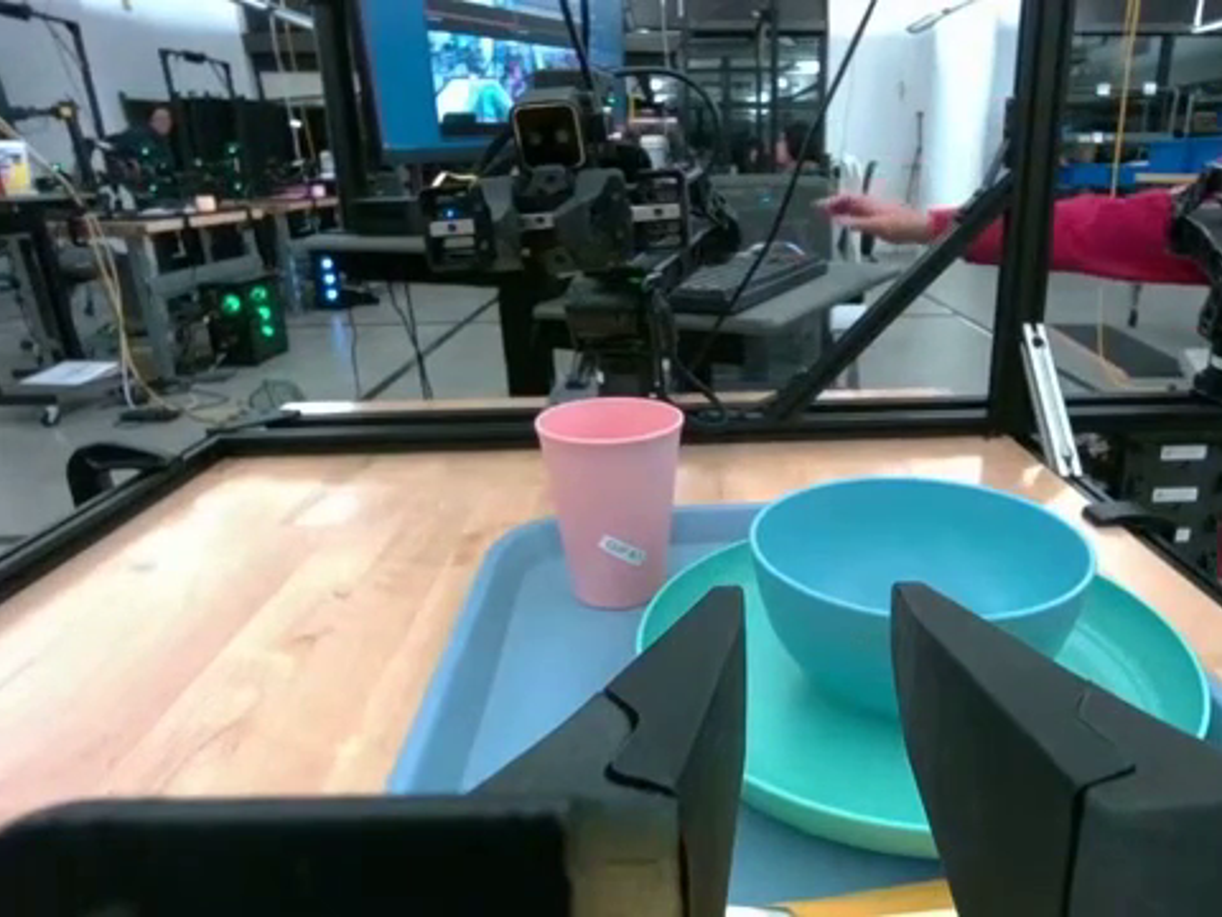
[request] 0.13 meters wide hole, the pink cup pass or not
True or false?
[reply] True.
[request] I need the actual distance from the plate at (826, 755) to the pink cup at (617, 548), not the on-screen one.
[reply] Roughly 0.169 meters.
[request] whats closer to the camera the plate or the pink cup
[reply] The plate.
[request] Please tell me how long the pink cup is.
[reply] Roughly 0.125 meters.
